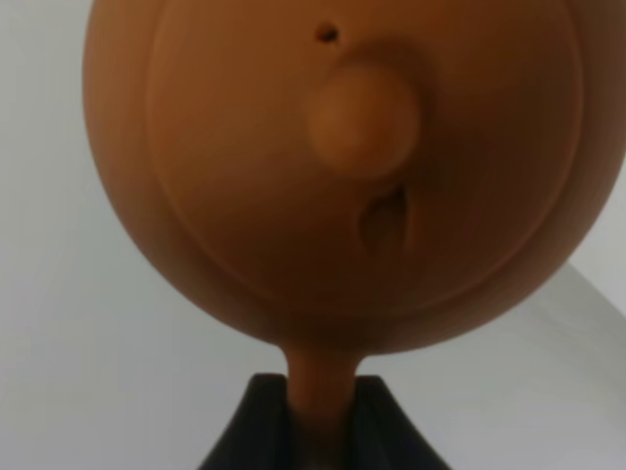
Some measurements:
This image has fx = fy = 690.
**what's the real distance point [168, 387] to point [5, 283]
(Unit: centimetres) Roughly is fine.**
Just about 11 centimetres.

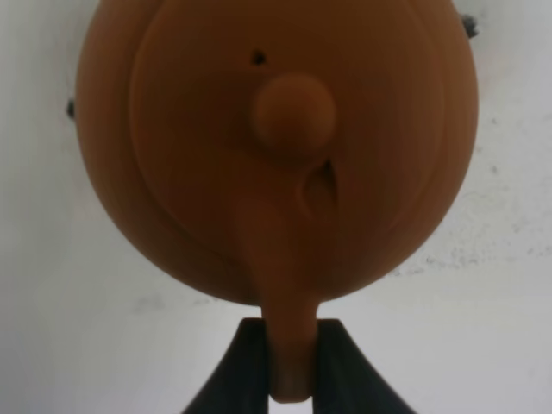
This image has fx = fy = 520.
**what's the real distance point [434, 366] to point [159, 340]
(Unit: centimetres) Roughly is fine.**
Just about 11 centimetres.

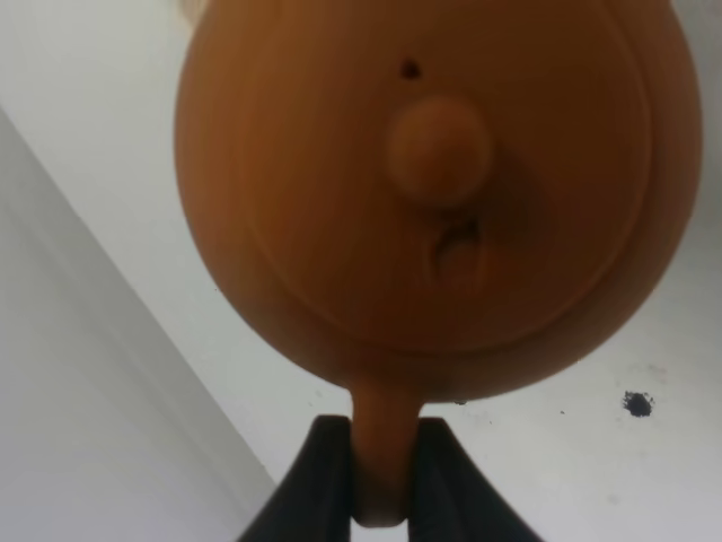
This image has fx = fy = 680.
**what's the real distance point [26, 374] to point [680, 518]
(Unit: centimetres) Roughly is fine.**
Just about 37 centimetres.

